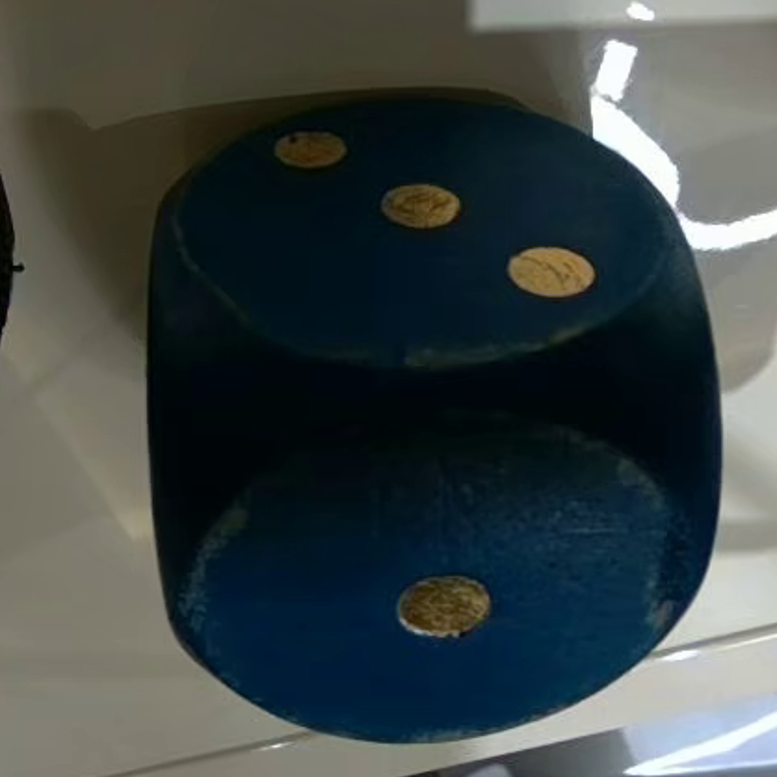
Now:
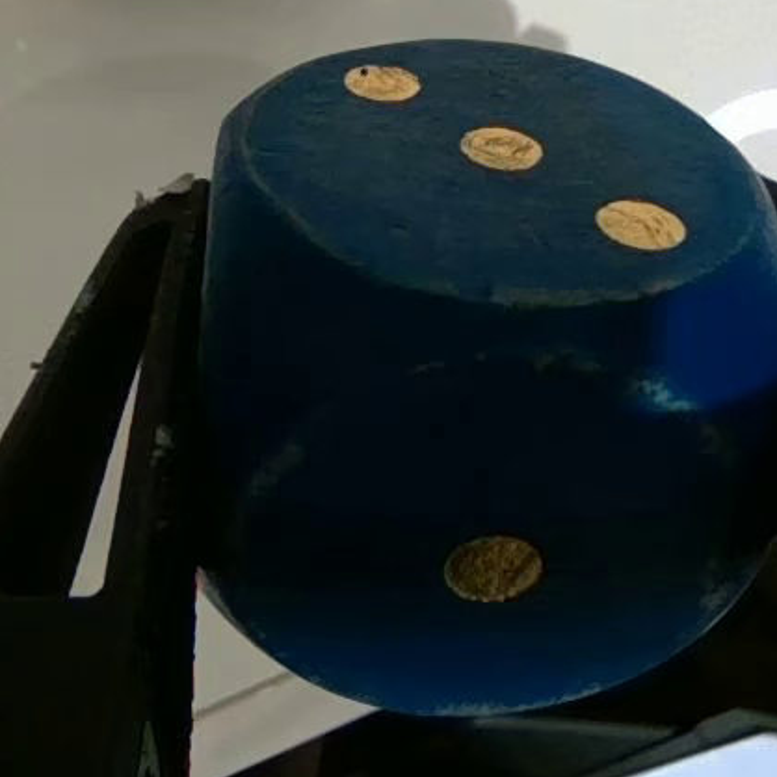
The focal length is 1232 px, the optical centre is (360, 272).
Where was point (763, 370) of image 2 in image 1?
on the gripper
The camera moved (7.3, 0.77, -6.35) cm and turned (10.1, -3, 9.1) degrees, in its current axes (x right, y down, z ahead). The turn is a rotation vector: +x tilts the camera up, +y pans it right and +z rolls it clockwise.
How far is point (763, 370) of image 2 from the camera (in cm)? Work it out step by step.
Match in image 1: it moves with the camera, so can't triangulate
Estimated depth ~ 11.0 cm
